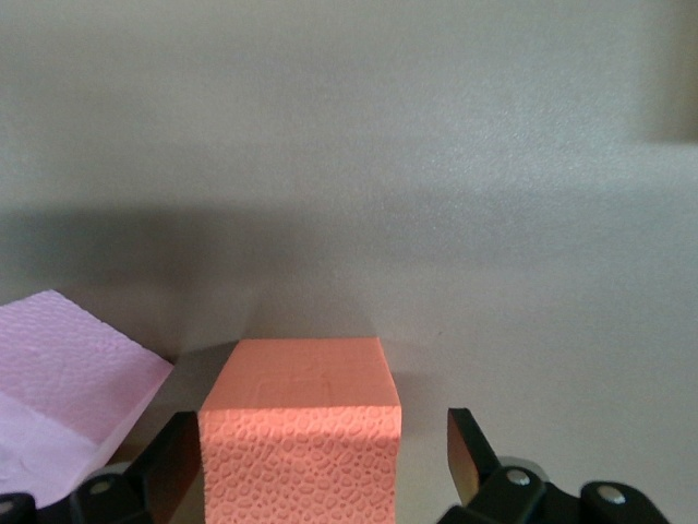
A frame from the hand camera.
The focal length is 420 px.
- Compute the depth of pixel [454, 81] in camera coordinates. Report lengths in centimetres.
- About 16.8 centimetres.
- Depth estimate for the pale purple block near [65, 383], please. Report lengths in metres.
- It's 0.136 metres away.
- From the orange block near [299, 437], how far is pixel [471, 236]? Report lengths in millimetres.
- Best guess: 106 millimetres.
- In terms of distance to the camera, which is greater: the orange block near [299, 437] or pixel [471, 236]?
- I think pixel [471, 236].
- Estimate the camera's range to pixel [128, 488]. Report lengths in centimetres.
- Pixel [128, 488] sits about 10.3 centimetres away.
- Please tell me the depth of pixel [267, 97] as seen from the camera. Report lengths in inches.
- I'd say 6.5 inches.
